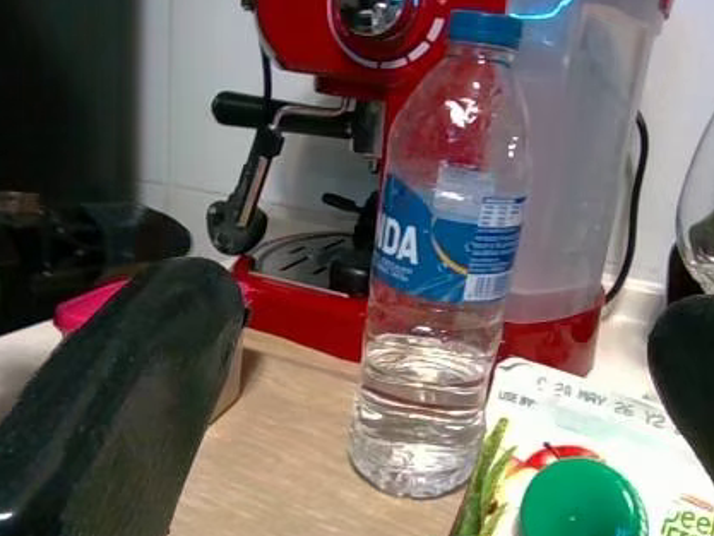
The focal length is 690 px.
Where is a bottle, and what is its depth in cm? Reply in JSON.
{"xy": [454, 184], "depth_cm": 27.8}
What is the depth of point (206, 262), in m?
0.094
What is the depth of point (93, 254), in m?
0.283
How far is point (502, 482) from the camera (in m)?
0.174
